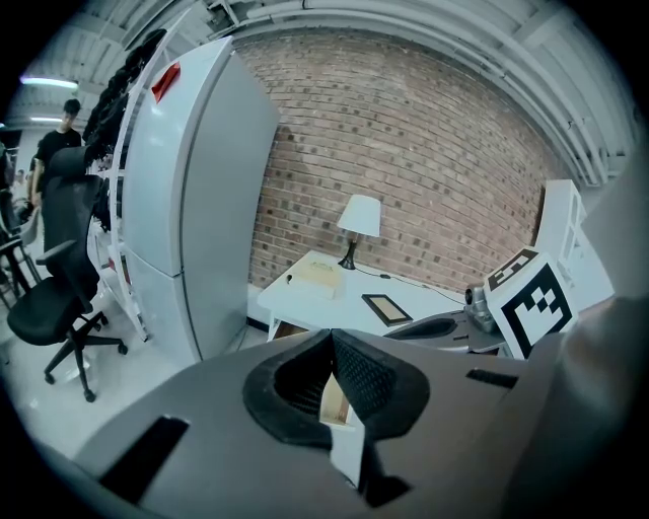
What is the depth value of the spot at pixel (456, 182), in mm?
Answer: About 730 mm from the camera.
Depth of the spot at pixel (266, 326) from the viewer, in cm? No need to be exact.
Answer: The camera is 109 cm from the spot at pixel (266, 326).
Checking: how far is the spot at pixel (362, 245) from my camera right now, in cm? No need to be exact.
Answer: The camera is 91 cm from the spot at pixel (362, 245).
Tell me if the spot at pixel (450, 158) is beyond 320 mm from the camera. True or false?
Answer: True
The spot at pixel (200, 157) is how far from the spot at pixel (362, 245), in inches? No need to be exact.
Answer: The distance is about 34 in.
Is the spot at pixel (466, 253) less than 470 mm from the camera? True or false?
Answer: False
